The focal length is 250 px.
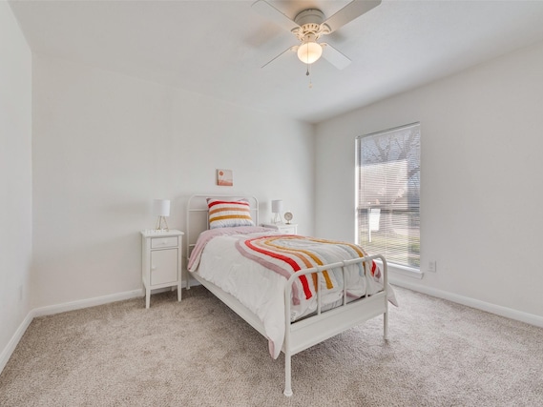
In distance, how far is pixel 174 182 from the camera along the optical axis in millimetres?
3244

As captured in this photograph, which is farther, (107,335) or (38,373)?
(107,335)

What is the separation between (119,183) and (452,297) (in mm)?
4070

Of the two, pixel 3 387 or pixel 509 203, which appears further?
pixel 509 203

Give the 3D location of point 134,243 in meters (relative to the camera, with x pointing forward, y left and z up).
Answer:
(2.96, 1.64, -0.48)

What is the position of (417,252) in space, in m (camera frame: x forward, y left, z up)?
(3.30, -1.90, -0.63)

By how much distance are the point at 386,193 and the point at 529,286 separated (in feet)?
5.68

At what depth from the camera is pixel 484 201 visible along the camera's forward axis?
272 centimetres

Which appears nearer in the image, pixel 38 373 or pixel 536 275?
pixel 38 373

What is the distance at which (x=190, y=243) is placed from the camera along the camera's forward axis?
3.34 meters

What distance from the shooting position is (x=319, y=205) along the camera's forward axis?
4.70 m

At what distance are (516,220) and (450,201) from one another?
59cm

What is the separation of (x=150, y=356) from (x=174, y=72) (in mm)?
2825

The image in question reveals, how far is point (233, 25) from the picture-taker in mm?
2068

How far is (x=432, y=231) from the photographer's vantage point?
10.3ft

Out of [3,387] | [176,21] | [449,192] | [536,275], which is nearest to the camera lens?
[3,387]

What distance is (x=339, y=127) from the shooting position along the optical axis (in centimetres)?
433

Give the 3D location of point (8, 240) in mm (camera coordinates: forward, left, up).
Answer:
(1809, 1940, -273)

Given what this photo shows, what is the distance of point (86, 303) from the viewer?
266 centimetres

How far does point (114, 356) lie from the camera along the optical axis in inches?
71.5

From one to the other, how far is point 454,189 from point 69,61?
4.48 meters

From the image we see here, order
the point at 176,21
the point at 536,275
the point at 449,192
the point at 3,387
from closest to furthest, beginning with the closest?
the point at 3,387
the point at 176,21
the point at 536,275
the point at 449,192

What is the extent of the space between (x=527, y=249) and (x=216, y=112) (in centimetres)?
385
